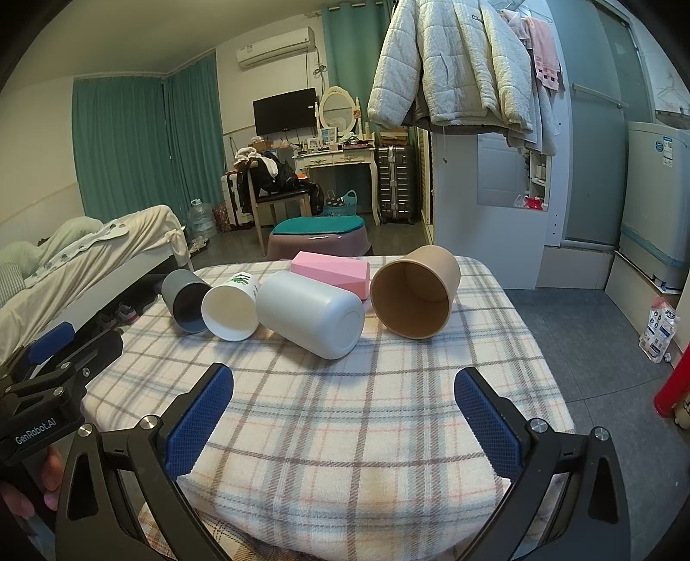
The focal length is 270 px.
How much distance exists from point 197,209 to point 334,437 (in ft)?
9.979

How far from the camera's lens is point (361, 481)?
0.486 ft

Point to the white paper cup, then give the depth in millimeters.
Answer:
[231,306], 286 millimeters

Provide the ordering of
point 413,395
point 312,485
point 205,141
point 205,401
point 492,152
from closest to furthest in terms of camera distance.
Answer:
point 205,401
point 312,485
point 413,395
point 492,152
point 205,141

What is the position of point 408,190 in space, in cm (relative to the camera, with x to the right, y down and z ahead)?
(55.9, -87.4, 217.5)

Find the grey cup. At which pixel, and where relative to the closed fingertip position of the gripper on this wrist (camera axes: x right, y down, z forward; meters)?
(186,300), offset (-0.246, -0.021, 0.229)

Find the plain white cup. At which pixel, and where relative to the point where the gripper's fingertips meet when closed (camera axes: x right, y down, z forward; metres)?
(308, 313), offset (-0.033, -0.016, 0.105)

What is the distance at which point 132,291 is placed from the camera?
1.515 metres

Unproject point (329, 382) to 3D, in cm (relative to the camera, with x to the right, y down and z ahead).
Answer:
(-1.4, 8.5, 23.4)

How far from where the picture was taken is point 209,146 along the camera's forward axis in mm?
2759

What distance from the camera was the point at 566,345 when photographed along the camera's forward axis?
0.812 metres

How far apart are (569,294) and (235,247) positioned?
2620mm

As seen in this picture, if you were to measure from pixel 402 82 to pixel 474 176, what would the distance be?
0.520m

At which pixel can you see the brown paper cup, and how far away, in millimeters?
[414, 297], 321 millimeters

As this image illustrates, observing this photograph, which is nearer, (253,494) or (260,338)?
(253,494)

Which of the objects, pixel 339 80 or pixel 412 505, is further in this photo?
pixel 339 80

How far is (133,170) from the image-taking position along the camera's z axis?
224.9cm

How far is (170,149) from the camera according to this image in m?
2.772

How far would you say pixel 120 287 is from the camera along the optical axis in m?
1.124

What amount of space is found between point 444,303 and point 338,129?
2.596m

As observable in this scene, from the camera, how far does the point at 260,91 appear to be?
7.430 feet

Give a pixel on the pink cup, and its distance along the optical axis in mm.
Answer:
(332, 273), 325 mm
